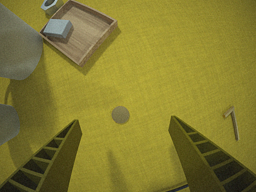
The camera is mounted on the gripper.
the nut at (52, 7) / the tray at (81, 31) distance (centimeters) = 7.4
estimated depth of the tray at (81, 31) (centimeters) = 13.5
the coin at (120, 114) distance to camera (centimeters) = 13.5
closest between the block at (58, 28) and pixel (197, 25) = block at (58, 28)
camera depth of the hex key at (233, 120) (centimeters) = 13.8
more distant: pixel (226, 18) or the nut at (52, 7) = pixel (226, 18)
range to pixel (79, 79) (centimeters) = 13.7
